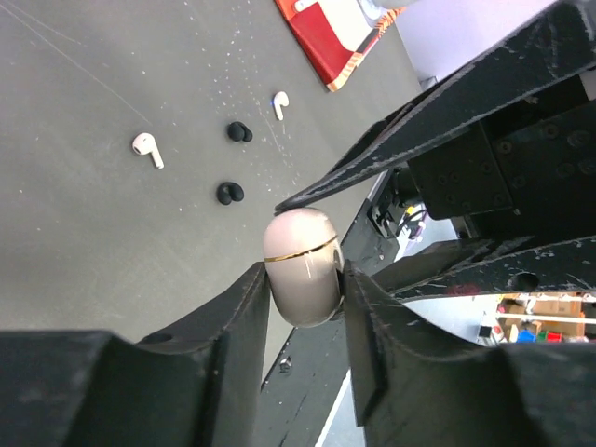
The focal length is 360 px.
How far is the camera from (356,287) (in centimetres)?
11.5

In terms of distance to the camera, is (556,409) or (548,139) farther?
(548,139)

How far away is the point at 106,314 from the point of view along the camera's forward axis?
0.280m

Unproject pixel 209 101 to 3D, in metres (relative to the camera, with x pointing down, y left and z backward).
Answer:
(-0.121, 0.093, -0.359)

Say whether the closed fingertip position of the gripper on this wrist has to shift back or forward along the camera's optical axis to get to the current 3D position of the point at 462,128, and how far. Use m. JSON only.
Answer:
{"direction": "back", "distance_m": 0.022}

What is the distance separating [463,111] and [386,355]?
93 mm

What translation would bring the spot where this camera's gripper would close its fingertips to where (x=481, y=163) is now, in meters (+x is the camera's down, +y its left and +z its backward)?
(-0.045, -0.075, -0.004)

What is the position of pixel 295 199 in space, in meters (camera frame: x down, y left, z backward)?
(-0.010, 0.003, -0.149)

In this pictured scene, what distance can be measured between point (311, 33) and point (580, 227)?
0.427 m

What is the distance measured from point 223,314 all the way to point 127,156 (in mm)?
254

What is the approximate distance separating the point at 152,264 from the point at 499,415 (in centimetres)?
31.1

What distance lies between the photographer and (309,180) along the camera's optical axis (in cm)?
46.2

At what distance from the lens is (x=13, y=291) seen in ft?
0.786

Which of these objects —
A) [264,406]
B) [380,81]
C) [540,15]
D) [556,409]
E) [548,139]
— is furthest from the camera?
[380,81]

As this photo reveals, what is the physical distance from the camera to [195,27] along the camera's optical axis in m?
0.353

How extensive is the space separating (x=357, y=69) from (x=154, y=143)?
1.197ft

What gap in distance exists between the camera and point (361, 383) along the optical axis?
0.318 feet

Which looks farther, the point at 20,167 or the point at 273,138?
the point at 273,138

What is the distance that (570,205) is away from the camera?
13.2 centimetres

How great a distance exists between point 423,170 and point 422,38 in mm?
662

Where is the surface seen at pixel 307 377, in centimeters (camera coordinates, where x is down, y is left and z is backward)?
(18.2, -0.6, -43.0)

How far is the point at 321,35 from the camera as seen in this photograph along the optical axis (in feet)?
1.589

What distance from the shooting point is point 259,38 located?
0.413 m

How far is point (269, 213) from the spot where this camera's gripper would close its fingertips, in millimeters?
264

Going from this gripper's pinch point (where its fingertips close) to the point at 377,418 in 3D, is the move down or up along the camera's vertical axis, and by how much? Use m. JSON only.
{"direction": "down", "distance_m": 0.023}

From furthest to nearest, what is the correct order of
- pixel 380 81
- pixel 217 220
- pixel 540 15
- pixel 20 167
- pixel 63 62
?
pixel 380 81
pixel 217 220
pixel 63 62
pixel 20 167
pixel 540 15

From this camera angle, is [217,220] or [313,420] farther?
[313,420]
